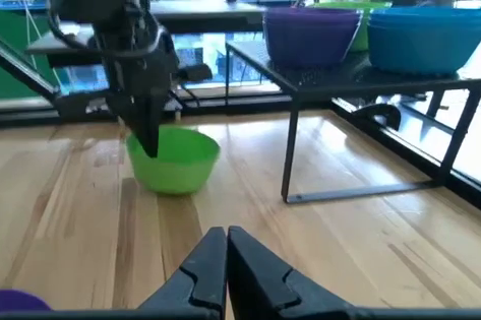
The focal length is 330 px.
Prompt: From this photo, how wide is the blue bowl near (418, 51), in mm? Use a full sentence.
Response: The span of the blue bowl near (418, 51) from edge to edge is 46 mm.

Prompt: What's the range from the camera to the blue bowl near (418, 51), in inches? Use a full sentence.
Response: The distance between the lens and the blue bowl near (418, 51) is 13.5 in.

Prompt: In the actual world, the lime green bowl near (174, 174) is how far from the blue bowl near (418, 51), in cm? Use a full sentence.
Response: The segment joining the lime green bowl near (174, 174) and the blue bowl near (418, 51) has a length of 29.0 cm.

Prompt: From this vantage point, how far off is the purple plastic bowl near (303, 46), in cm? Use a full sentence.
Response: The purple plastic bowl near (303, 46) sits 39.3 cm from the camera.

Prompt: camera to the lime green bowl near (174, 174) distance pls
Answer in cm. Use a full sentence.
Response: In this image, the depth of the lime green bowl near (174, 174) is roughly 38.2 cm.

